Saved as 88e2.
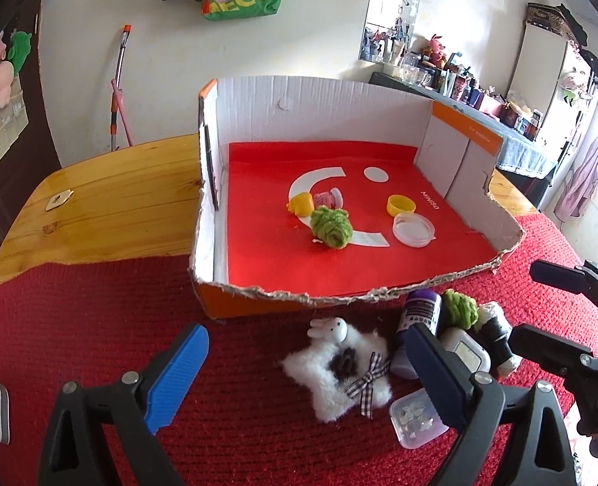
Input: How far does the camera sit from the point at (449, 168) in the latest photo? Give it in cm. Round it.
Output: ~27 centimeters
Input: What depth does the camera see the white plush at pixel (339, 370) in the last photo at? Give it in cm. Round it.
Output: ~13 centimeters
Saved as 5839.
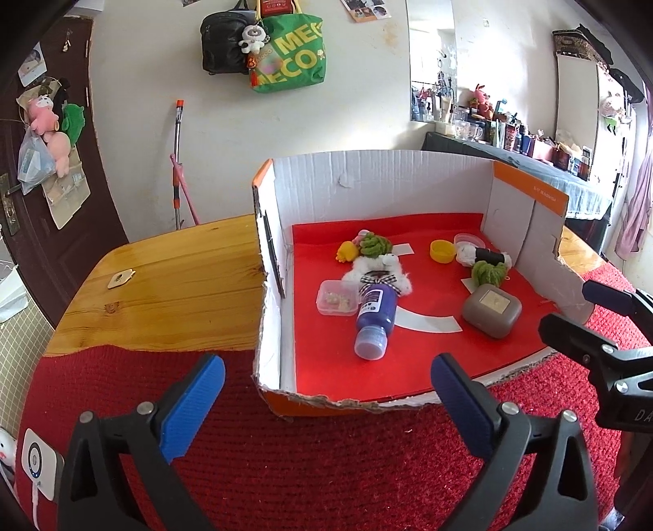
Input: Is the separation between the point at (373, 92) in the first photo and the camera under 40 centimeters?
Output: yes
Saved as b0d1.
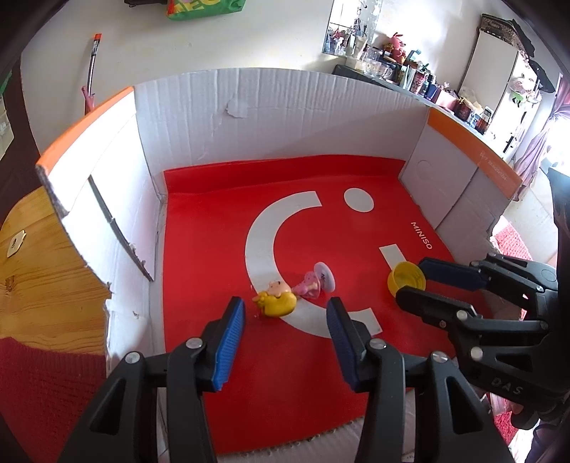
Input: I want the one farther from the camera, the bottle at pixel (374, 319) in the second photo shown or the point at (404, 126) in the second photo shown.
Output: the point at (404, 126) in the second photo shown
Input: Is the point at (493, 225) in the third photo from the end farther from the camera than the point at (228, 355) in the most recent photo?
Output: yes
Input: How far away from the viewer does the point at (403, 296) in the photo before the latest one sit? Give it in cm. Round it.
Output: ~22 centimeters
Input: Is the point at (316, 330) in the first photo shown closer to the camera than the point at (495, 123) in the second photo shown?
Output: yes
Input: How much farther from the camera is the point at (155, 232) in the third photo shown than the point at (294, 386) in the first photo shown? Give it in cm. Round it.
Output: 2 centimeters
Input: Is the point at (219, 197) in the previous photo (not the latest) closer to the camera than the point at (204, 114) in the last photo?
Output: no
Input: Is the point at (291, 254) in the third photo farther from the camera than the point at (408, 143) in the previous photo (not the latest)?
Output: no
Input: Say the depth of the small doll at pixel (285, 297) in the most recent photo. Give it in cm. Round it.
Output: ~12 centimeters
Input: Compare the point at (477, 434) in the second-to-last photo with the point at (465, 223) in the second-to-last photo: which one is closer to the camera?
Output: the point at (477, 434) in the second-to-last photo
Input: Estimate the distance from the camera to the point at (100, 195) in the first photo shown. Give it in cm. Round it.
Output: ~25 centimeters
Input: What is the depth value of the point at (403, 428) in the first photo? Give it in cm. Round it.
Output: ~10 centimeters
